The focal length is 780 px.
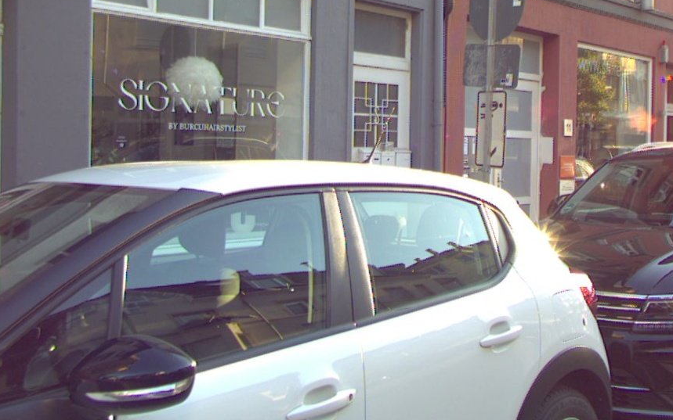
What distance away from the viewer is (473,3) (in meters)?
6.14

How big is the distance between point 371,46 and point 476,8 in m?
3.36

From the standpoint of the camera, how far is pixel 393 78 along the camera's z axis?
8.82 meters

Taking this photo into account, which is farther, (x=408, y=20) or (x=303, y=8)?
(x=408, y=20)

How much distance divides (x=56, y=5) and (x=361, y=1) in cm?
349

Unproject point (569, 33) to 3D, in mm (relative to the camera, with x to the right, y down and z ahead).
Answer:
(3319, -2437, 10945)

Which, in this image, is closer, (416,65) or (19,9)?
(19,9)

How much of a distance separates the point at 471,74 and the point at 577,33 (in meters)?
5.60

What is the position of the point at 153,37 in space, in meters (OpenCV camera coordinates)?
(-2.55, -2.33, 10.72)

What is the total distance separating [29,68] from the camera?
5.97 metres

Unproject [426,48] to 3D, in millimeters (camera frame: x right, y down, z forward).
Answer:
(1036, -1797, 8875)

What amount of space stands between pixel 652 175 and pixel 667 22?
314 inches

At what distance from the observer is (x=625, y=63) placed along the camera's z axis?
13.3m

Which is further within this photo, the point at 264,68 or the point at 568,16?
the point at 568,16

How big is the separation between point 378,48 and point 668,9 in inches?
250

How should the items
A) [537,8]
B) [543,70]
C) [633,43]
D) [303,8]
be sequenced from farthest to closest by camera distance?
[633,43] → [543,70] → [537,8] → [303,8]

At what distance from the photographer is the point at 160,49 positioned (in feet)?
34.9

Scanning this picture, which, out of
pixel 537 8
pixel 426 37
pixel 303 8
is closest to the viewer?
pixel 303 8

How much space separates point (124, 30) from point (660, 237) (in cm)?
836

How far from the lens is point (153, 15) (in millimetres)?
6592

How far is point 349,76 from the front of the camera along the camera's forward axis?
26.6 feet

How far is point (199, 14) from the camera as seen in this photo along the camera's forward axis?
22.7 feet

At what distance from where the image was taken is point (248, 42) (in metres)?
9.09
